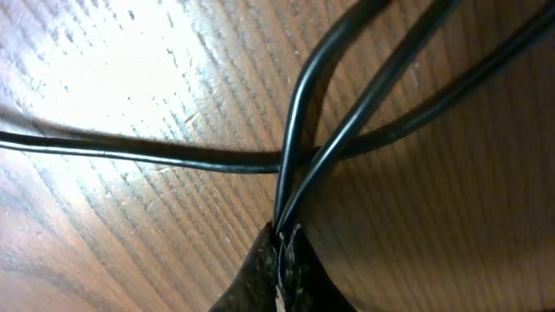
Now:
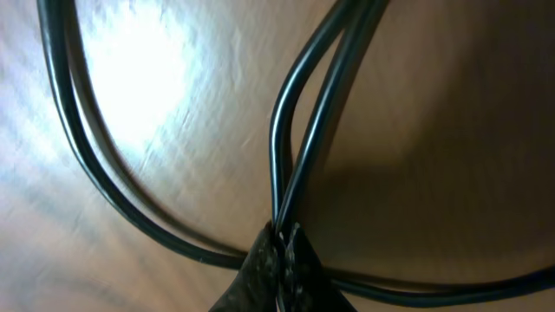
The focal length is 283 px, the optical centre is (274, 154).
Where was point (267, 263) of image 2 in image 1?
on the gripper
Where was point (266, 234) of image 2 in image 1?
on the gripper
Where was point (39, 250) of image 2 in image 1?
out of view
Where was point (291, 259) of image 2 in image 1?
on the gripper
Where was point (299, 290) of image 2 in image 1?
on the gripper
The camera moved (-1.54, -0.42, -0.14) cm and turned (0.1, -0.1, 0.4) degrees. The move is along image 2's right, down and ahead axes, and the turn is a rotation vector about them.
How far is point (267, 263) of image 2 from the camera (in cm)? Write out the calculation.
Same point in image 1: it moves with the camera, so can't triangulate
Depth by eye ≈ 7.6 cm
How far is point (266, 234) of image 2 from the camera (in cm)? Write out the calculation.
Same point in image 1: it moves with the camera, so can't triangulate
Depth by eye ≈ 9.0 cm
